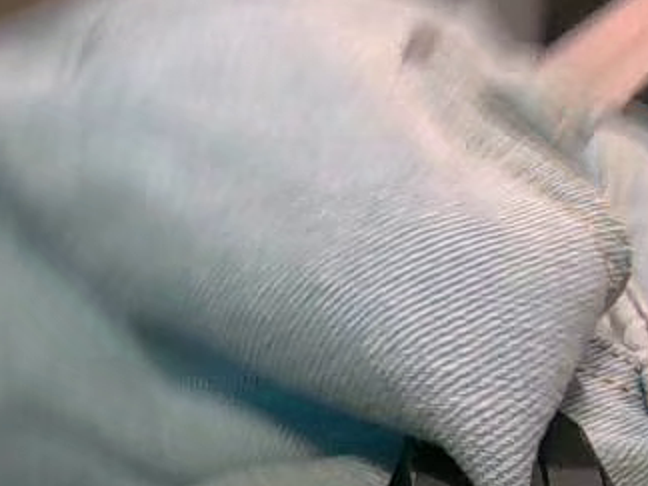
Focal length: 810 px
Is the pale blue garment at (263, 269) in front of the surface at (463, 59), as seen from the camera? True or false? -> True
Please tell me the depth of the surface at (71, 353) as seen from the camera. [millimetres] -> I'd estimate 135 millimetres.
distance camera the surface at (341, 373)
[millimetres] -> Its depth is about 93 millimetres.
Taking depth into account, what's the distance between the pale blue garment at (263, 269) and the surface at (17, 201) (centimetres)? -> Around 6 centimetres, point to point.
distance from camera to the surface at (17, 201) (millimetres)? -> 145 millimetres.
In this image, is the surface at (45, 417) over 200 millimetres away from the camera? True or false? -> False
